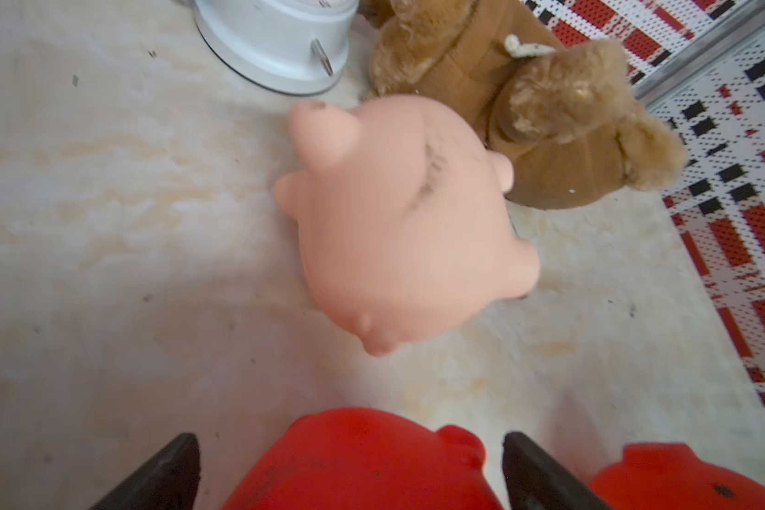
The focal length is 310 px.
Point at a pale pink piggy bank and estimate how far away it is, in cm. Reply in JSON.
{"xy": [414, 252], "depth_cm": 11.8}
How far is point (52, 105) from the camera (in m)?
0.166
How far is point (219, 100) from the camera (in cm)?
20.9
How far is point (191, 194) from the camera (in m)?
0.180
